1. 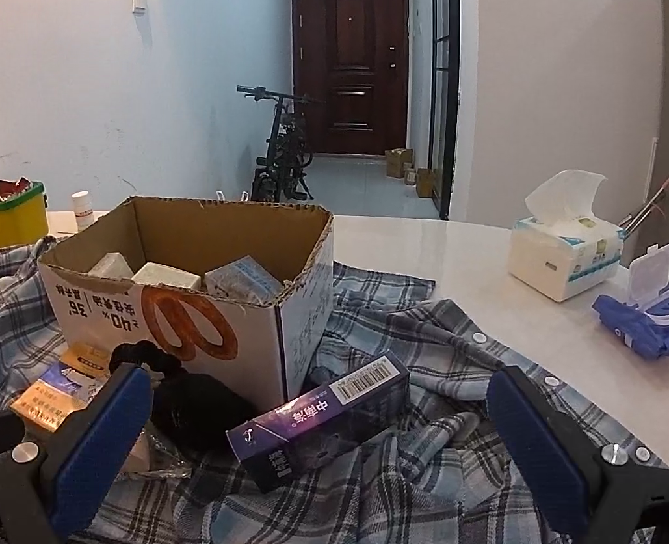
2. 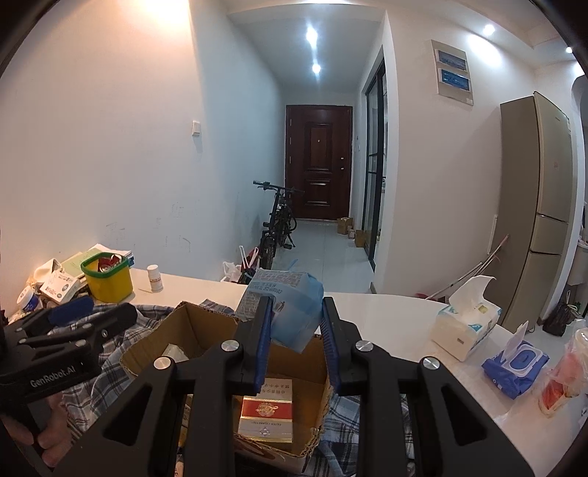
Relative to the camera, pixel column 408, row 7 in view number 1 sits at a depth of 333 centimetres.
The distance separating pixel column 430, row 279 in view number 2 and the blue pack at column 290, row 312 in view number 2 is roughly 175 centimetres.
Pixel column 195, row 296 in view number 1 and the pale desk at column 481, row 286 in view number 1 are 31 centimetres apart.
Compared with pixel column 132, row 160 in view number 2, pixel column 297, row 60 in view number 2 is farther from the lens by 143 centimetres.
